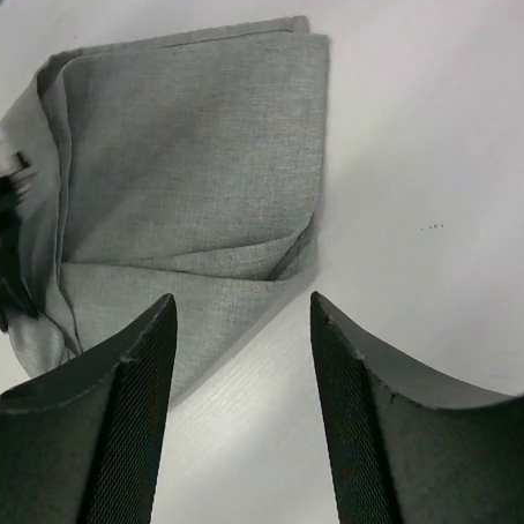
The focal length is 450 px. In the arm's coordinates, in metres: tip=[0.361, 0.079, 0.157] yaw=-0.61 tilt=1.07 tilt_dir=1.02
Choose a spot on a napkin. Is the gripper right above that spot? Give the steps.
Napkin: at (192, 189)
Going straight down, the gripper lands at: (270, 324)
Gap right in the picture ~ -0.052 m
Gap up in the picture ~ 0.092 m
Picture right, in the arm's axes = (cos(yaw), sin(yaw)) = (cos(-0.61), sin(-0.61)) = (0.820, -0.573)
Picture up, in the arm's axes = (-sin(yaw), cos(yaw)) = (0.573, 0.820)
Move = gap right * picture right + gap up * picture up = -0.052 * (0.820, -0.573) + 0.092 * (0.573, 0.820) = (0.010, 0.105) m
New position = tip + move = (0.361, 0.079) + (0.010, 0.105) = (0.371, 0.184) m
Distance to move = sqrt(0.010**2 + 0.105**2) = 0.105 m
Lined up (within 0.02 m)? 0.105 >= 0.02, so no
